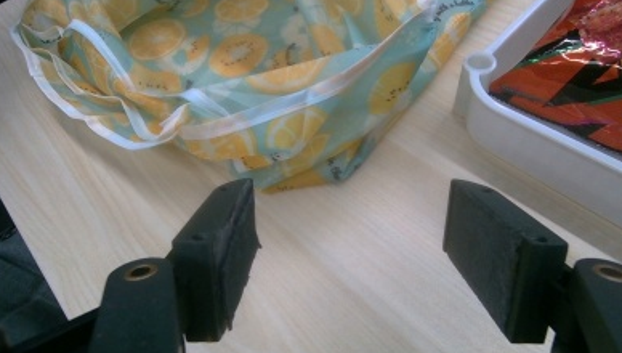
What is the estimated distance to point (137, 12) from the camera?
0.293 metres

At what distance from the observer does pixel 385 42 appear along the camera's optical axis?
15.7 cm

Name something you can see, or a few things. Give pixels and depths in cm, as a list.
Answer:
- snack bag [595,74]: 16.0 cm
- tray [541,146]: 15.6 cm

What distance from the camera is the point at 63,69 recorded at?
257mm

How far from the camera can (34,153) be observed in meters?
0.254

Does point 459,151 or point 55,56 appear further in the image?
point 55,56

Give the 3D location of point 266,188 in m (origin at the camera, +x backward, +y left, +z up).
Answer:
(-0.202, 0.025, -0.007)

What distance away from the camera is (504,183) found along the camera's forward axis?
0.182 m

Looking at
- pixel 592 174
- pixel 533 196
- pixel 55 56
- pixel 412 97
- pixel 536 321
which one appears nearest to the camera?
pixel 536 321

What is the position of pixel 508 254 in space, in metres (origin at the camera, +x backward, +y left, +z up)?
(-0.070, -0.040, -0.016)

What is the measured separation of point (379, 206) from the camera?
0.187 m

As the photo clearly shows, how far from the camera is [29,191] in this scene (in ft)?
0.774

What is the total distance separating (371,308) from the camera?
16.1 cm

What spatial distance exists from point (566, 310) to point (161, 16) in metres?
0.347

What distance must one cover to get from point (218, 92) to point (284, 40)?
0.369 feet

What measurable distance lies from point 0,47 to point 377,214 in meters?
0.389

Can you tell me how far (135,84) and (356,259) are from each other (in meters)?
0.173

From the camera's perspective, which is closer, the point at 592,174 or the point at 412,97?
the point at 592,174
